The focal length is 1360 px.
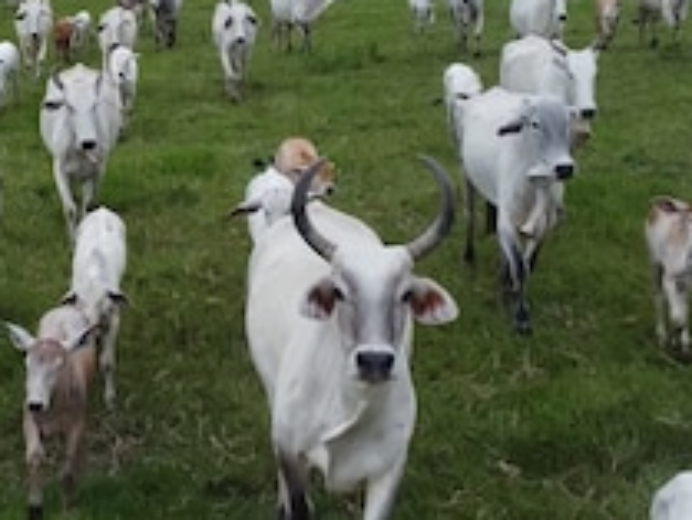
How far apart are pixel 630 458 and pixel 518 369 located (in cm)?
145

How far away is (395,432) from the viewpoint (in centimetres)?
703

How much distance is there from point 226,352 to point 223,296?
44.3 inches

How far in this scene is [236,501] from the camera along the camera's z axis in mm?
8335

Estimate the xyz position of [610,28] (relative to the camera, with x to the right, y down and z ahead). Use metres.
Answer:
(4.46, -3.98, 24.04)

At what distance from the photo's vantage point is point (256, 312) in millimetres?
8497

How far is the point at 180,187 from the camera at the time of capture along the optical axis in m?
14.7

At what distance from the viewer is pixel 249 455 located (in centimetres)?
889

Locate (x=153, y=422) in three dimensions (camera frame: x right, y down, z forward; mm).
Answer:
(-1327, 1124, 9379)

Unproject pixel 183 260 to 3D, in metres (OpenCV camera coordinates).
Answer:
(-1.47, 0.00, 12.31)

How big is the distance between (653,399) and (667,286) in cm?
114

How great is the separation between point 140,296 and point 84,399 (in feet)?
10.3

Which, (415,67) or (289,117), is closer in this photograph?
(289,117)

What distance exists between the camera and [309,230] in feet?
22.7

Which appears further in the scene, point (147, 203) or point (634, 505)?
point (147, 203)

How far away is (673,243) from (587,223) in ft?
10.2

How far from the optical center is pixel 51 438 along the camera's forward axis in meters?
8.85

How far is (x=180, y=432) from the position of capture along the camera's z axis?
30.3ft

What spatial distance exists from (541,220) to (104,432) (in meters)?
4.05

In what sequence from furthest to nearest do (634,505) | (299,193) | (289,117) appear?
(289,117) > (634,505) > (299,193)

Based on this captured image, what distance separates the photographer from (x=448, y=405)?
954 centimetres

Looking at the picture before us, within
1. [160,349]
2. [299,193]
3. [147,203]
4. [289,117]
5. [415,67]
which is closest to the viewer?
[299,193]

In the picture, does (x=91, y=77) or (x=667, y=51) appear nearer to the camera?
(x=91, y=77)
